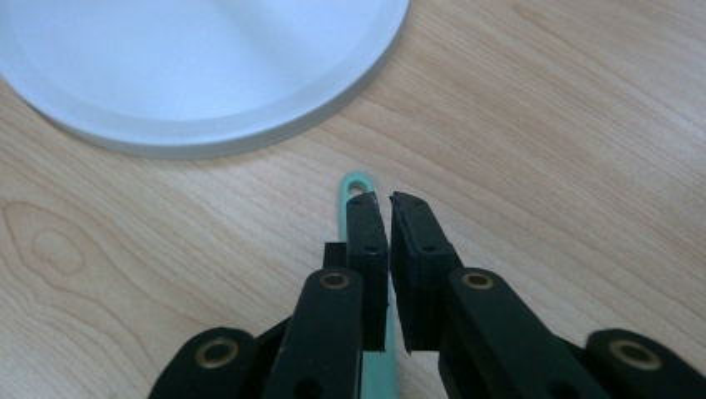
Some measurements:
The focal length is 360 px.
**If I'm looking through this camera, how far away is point [22, 178] (mm)?**
From the viewpoint of this photo, point [22, 178] is 150 mm away.

**What is the depth value of point [64, 162] (mm)?**
The range from the camera to point [64, 162] is 153 mm.

**how about point [84, 275], is it farther than 90 mm from the camera
True or false?**
true

**Point [372, 147] closer than 100 mm to the lens? True or false?**
false

**What is the depth value of point [298, 127] (mm)?**
In this image, the depth of point [298, 127] is roughly 156 mm.

**Compute the depth of point [69, 122] in camera coordinates. Report lengths in mm.**
The distance between the camera and point [69, 122] comes out to 148 mm.

**what depth is point [575, 341] at
Report lengths in mm.**
From where the picture was taken, point [575, 341] is about 135 mm away.

